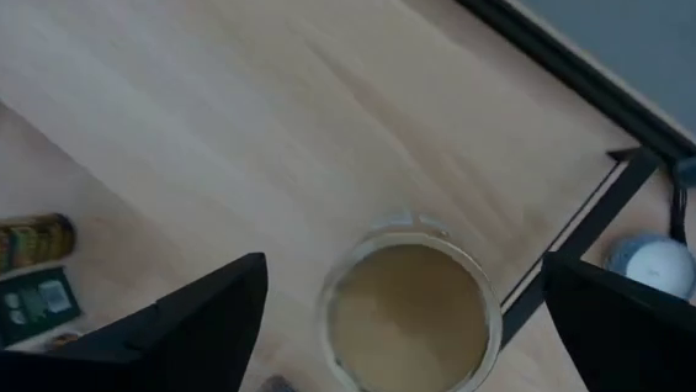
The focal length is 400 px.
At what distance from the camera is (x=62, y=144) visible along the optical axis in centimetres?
26.5

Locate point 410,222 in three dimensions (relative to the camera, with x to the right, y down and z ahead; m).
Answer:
(0.037, 0.016, 0.235)

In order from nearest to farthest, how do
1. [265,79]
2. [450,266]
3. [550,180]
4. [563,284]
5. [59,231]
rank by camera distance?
[563,284] < [450,266] < [550,180] < [265,79] < [59,231]

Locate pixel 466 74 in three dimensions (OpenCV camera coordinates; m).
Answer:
(0.068, -0.069, 0.226)

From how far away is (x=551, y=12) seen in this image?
355mm

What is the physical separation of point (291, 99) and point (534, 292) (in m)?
0.171

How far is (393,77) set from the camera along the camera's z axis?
23.3cm

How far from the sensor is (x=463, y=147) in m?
0.229

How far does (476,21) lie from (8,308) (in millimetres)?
491

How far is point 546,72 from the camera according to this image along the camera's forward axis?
0.358 metres

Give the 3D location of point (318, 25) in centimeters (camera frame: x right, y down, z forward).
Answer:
(-1.7, -10.0, 23.7)

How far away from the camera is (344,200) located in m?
0.240

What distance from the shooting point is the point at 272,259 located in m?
0.248

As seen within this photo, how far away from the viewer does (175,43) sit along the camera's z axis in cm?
25.1

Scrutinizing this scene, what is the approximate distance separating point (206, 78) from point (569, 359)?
388mm

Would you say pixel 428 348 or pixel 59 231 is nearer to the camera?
pixel 428 348

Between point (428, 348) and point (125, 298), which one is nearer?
point (428, 348)

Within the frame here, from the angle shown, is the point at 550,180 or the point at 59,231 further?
the point at 59,231

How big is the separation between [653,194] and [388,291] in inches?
13.37

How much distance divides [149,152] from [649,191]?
16.03 inches

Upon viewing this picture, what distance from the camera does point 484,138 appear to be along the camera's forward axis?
227 mm

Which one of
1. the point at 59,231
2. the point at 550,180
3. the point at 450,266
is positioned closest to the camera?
the point at 450,266

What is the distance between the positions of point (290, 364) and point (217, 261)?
0.650 feet
